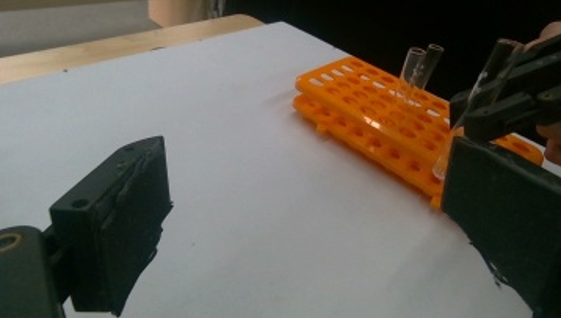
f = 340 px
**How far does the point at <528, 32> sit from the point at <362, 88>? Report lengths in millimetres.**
779 mm.

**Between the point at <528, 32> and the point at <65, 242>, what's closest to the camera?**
The point at <65, 242>.

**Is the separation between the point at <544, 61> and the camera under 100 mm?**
No.

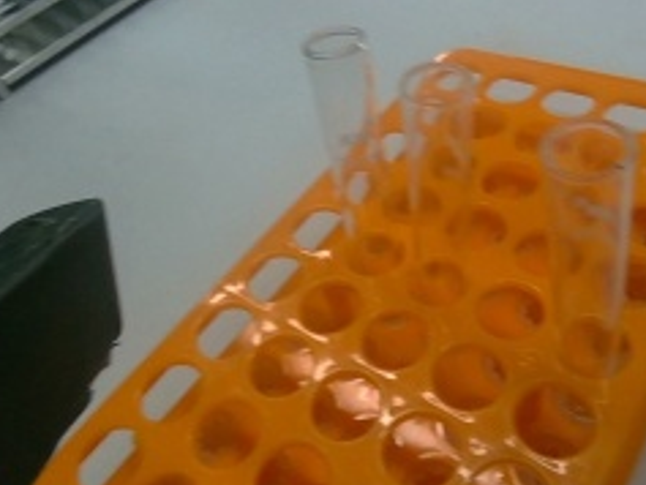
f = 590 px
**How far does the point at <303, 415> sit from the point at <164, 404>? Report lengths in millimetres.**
52 mm.

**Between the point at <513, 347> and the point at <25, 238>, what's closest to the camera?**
The point at <25, 238>.

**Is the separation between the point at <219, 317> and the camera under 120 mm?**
No.

